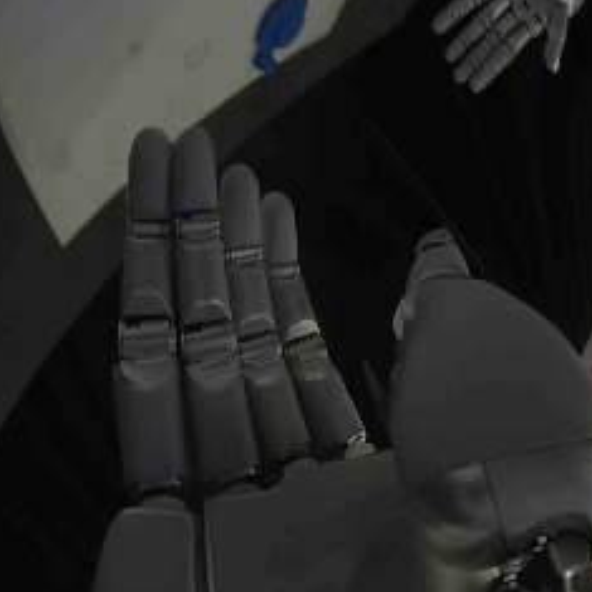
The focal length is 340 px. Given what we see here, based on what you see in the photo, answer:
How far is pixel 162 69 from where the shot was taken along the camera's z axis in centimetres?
22.7

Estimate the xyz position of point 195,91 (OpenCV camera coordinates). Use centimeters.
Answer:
(-10.2, -15.1, 29.8)

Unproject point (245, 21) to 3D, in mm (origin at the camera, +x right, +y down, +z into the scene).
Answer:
(-54, -194, 267)

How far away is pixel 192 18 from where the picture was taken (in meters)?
0.205

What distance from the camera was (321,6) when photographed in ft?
1.179

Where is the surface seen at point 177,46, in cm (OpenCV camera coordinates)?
(-9.3, -14.1, 21.8)

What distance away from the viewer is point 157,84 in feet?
0.780

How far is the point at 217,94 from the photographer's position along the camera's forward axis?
0.340 meters

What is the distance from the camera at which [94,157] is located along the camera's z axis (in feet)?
0.774

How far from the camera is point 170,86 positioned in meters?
0.255

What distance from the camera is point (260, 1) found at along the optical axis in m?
0.258

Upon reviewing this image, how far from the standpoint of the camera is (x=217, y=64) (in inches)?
11.44
